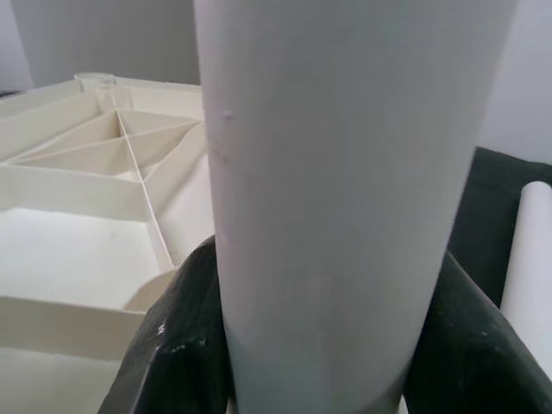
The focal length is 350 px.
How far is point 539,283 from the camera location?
25.0 cm

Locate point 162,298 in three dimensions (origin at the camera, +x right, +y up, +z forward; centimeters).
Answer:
(-2.1, -1.8, 6.4)

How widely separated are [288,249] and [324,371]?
2.2 centimetres

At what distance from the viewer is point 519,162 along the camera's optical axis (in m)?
0.413

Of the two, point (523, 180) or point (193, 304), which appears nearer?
point (193, 304)

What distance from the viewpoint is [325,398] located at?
0.059 meters

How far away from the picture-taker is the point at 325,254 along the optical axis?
0.051 meters

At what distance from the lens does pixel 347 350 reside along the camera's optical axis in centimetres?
5.5

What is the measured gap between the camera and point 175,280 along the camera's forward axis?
67 millimetres

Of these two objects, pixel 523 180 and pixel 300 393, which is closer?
pixel 300 393

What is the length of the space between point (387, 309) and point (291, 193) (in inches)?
0.94

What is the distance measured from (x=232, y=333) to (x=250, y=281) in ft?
0.040

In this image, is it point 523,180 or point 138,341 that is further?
point 523,180

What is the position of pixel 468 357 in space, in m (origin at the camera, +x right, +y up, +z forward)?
(0.030, -0.024, 0.054)

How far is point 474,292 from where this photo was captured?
61 mm

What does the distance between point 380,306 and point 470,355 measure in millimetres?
16

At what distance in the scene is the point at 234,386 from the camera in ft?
0.213

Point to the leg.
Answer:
[345,172]
